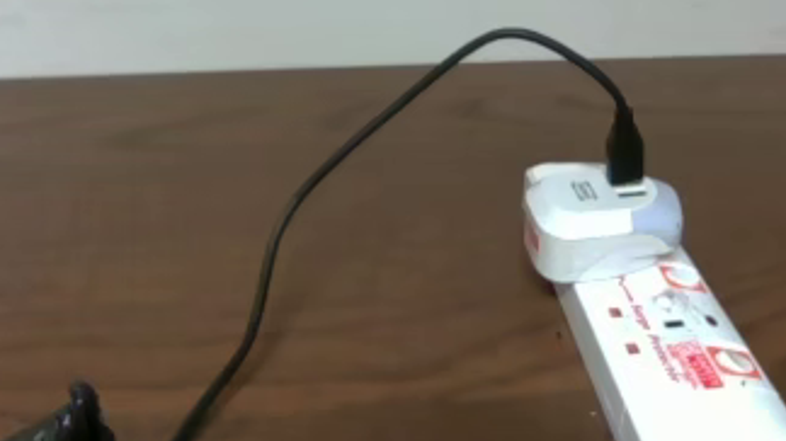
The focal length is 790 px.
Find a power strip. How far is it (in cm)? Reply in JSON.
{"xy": [704, 430], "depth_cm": 28.6}
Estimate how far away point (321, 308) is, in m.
0.373
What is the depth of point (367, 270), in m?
0.398
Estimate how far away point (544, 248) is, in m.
0.351
